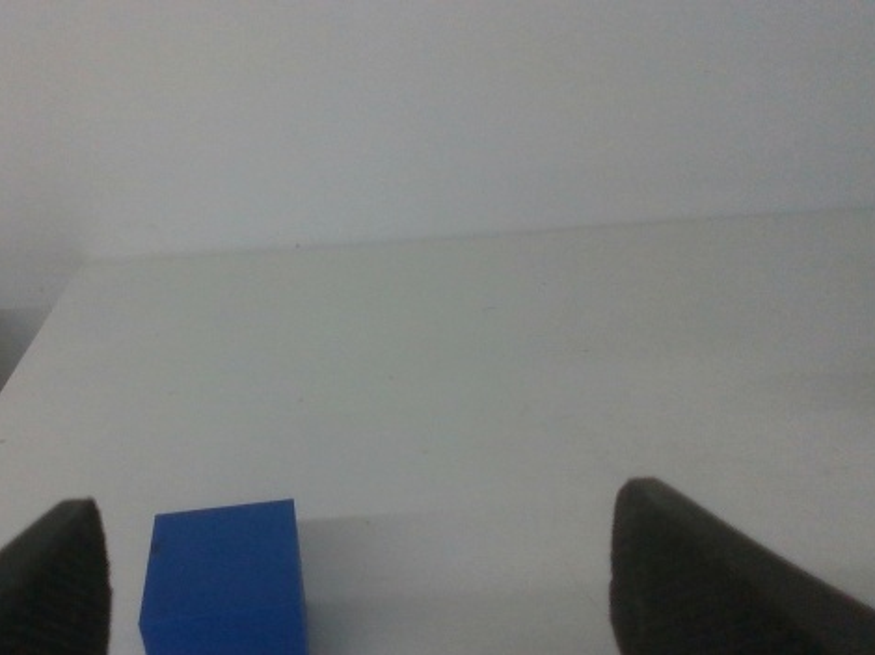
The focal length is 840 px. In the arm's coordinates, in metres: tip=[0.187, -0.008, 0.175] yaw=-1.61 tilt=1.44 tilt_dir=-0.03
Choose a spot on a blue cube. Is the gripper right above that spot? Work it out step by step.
Blue cube: at (224, 587)
Where the gripper would land: below the image
Error right in the image ≈ -0.048 m
Error up in the image ≈ 0.115 m
Image right, in the arm's axes = (cos(yaw), sin(yaw)) = (cos(-1.61), sin(-1.61)) = (-0.039, -0.999)
Image up, in the arm's axes = (-sin(yaw), cos(yaw)) = (0.999, -0.039)
Move = error right * image right + error up * image up = -0.048 * (-0.039, -0.999) + 0.115 * (0.999, -0.039) = (0.117, 0.043) m
Goal = tip + move = (0.187, -0.008) + (0.117, 0.043) = (0.304, 0.035) m
Length of the move = sqrt(0.117^2 + 0.043^2) = 0.125 m
Lined up (within 0.02 m)? 0.125 >= 0.02, so no
